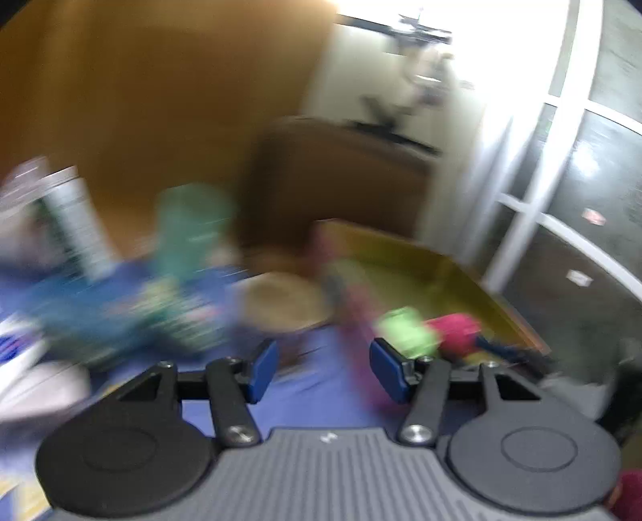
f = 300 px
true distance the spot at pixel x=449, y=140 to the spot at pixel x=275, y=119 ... 37.5 cm
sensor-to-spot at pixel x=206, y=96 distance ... 33.1 cm
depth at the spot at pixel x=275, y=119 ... 39.4 cm
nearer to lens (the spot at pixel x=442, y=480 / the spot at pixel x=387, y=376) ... the spot at pixel x=442, y=480
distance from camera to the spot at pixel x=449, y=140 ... 55.3 cm
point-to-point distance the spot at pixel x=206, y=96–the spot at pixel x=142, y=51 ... 12.2 cm
